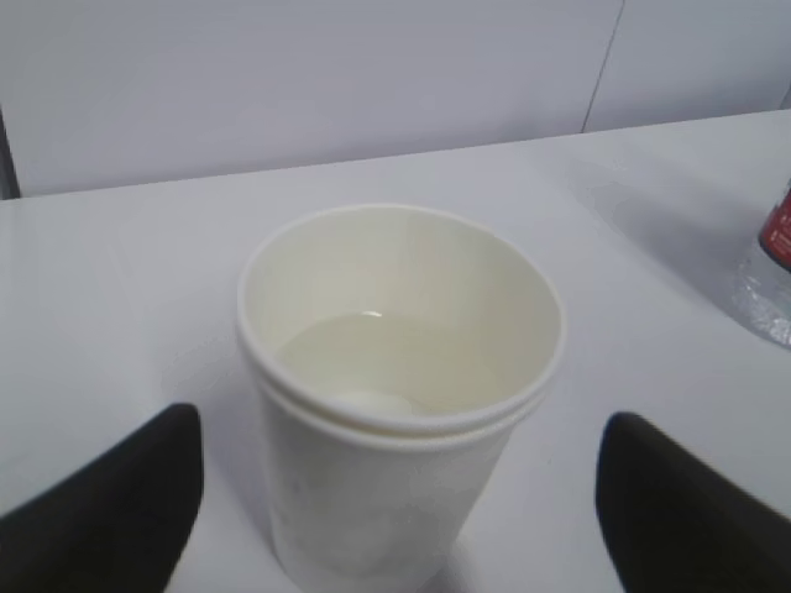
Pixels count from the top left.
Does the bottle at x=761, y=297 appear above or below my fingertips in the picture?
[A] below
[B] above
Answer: B
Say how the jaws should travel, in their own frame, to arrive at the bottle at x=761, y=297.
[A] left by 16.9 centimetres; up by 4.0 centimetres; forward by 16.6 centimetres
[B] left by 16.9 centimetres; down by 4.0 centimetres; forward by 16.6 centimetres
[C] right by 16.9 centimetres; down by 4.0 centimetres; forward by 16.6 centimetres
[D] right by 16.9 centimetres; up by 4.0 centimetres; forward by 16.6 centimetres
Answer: C
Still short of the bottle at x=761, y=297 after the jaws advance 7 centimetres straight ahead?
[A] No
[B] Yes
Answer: B
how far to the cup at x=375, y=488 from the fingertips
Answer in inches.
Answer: 0.5 inches
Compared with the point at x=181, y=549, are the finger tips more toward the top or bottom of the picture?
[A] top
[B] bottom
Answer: A
